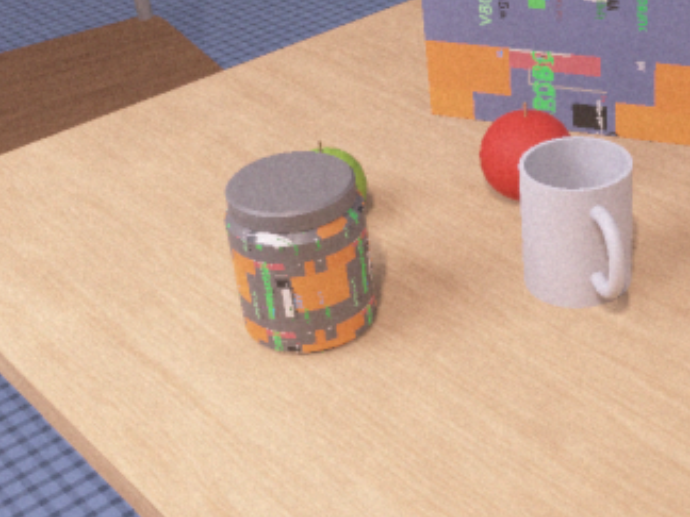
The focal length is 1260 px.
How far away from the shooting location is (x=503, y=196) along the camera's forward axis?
937mm

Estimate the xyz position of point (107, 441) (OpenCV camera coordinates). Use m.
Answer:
(-0.138, 0.107, 0.752)

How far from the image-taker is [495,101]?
1.029m

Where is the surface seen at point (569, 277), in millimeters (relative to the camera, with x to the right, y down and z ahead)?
(143, 12, 795)

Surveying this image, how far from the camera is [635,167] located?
952mm

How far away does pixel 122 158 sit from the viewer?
1.058 meters

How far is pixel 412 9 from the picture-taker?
1.267m

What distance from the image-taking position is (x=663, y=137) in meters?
0.976

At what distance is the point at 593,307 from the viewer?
806mm

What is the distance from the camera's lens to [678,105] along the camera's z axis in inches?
37.62

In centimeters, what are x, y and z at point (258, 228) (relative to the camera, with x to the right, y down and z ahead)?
(-5.0, -1.8, 75.3)

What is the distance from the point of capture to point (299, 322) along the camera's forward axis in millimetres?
780
